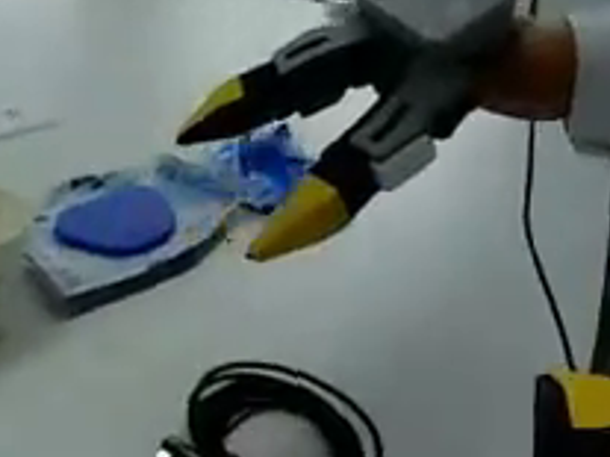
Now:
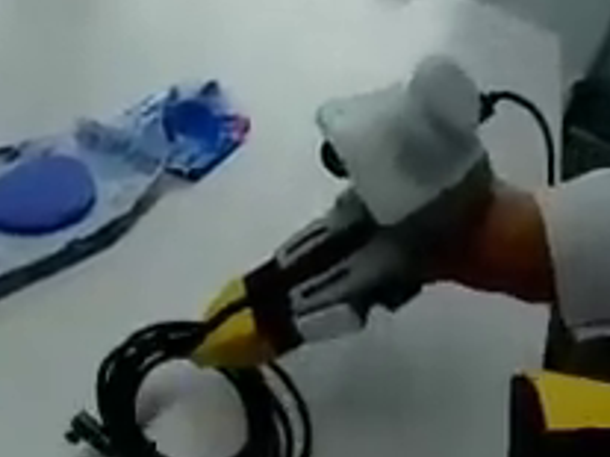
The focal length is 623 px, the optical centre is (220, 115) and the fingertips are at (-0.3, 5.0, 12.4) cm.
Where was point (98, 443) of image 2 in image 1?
out of view
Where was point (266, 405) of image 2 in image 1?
[337, 424]
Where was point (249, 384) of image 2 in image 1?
[322, 404]
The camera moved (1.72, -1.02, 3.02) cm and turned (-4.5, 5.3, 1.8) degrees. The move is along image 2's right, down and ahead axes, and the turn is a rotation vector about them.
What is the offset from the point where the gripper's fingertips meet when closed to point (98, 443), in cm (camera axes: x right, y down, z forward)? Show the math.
In image 1: out of view, so can't triangulate
Depth ≈ 28.0 cm
Right of the camera ≈ -6.2 cm
Down from the camera ≈ 16.7 cm
Offset = (right, down, depth) − fingertips = (-6.2, 16.7, 28.0) − (-0.3, 5.0, 12.4) = (-5.9, 11.7, 15.6) cm
Is that point where the fingertips would close? no
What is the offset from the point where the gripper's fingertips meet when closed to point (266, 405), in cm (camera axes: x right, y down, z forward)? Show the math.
In image 1: (337, 424)
Lens distortion: too large to triangulate
Depth ≈ 32.8 cm
Right of the camera ≈ 2.7 cm
Down from the camera ≈ 16.6 cm
Offset = (right, down, depth) − fingertips = (2.7, 16.6, 32.8) − (-0.3, 5.0, 12.4) = (3.0, 11.6, 20.4) cm
Is that point where the fingertips would close? no
